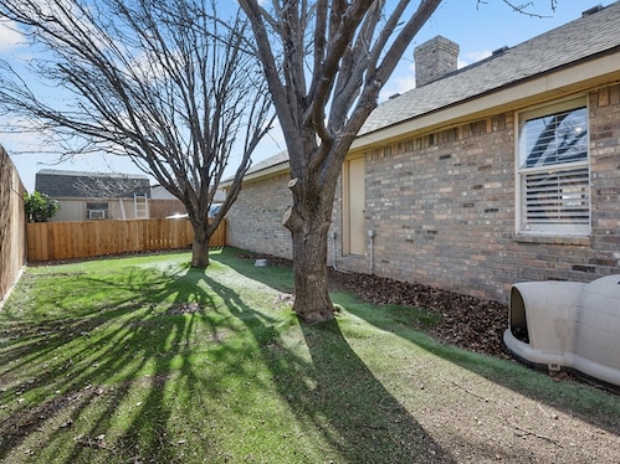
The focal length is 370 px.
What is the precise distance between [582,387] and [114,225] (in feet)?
49.3

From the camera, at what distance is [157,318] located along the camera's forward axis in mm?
5149

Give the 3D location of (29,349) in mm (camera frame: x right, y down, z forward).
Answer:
(-3022, 1261, 4177)

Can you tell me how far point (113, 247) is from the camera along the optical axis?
14416 mm

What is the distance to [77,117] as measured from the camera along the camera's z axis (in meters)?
8.53

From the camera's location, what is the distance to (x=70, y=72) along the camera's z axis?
796 centimetres

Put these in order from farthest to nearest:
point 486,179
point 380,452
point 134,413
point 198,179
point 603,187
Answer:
point 198,179
point 486,179
point 603,187
point 134,413
point 380,452

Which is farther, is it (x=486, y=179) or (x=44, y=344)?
(x=486, y=179)

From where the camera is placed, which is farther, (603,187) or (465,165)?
(465,165)

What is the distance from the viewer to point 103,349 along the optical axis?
407 centimetres

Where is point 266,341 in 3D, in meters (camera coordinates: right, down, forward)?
(-0.46, 1.19, 4.08)

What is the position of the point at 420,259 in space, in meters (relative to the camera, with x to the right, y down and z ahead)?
(2.00, 0.50, 6.62)

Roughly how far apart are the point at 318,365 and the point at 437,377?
106 centimetres

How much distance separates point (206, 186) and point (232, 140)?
1459mm

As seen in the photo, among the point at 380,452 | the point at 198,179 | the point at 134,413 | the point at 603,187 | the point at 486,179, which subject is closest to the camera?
the point at 380,452

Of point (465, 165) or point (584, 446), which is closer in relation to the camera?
point (584, 446)

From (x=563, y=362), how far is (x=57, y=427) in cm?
398

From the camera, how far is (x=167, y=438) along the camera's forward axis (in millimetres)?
2415

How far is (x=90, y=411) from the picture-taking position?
279cm

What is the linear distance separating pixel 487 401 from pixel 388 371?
0.84 m

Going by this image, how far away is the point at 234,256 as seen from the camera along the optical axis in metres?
12.7

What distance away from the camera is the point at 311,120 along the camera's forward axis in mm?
4021

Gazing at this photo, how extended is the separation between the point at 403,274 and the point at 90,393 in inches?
209
